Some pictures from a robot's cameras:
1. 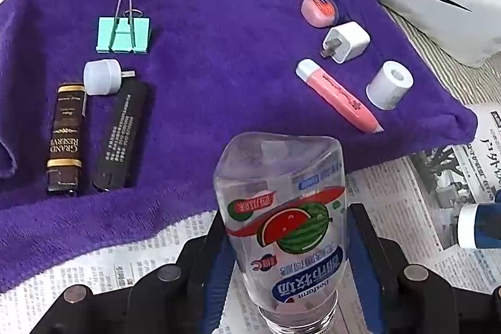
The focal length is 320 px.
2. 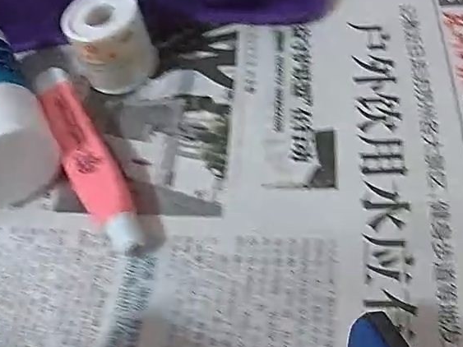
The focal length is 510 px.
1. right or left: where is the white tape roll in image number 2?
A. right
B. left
B
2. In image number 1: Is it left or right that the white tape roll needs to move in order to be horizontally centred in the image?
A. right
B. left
B
